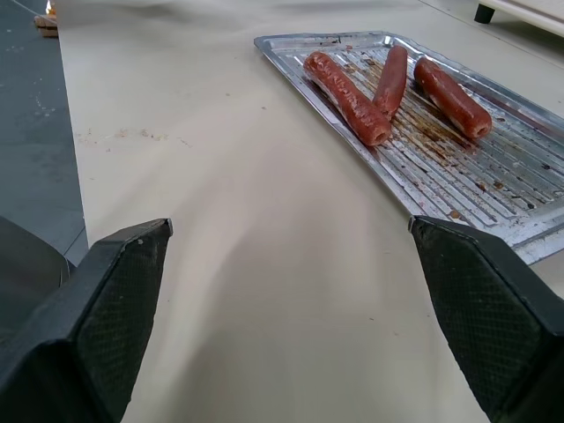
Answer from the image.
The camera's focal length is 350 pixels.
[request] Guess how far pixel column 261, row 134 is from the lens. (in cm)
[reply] Approximately 19.5cm.
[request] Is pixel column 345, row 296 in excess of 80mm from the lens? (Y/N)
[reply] Y.
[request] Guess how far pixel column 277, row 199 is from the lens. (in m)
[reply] Approximately 0.156m.
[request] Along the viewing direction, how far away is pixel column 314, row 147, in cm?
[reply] Looks like 18.9cm.
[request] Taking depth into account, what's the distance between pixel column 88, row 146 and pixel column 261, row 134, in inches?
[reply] Approximately 3.5in.
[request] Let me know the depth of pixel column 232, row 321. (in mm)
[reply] Pixel column 232, row 321 sits about 111mm away.
